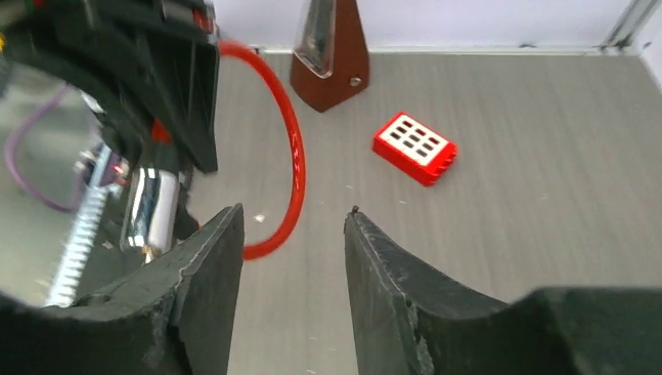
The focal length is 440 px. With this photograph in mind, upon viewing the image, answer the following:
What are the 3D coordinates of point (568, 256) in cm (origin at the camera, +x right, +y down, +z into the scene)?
(28.8, 8.3, 56.2)

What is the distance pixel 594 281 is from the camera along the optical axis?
0.549 meters

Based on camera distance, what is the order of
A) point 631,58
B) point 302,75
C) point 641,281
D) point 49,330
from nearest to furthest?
point 49,330
point 641,281
point 302,75
point 631,58

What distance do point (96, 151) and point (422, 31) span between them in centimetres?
58.8

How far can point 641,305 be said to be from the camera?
36 mm

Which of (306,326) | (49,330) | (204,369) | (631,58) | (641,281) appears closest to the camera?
(49,330)

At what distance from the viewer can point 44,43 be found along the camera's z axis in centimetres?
19.3

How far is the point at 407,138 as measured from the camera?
2.009ft

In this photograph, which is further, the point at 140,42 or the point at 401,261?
the point at 140,42

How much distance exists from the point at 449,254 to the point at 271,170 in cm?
25.9

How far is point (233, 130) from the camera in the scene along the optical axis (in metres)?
0.657

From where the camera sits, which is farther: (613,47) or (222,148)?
(613,47)

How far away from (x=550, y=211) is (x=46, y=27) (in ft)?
1.936

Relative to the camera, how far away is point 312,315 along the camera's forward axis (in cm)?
51.4

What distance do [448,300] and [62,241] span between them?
601 mm

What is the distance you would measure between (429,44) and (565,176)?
339 millimetres

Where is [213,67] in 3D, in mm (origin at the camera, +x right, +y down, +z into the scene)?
(-73, -74, 266)

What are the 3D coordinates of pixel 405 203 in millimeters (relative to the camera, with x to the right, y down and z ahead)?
(97, 20, 597)

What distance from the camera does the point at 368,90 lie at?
2.319 ft

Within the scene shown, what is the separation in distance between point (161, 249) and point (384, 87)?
0.558m

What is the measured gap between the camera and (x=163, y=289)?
0.078 metres

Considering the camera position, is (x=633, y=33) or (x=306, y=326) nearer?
(x=306, y=326)

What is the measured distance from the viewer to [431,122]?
2.205 ft
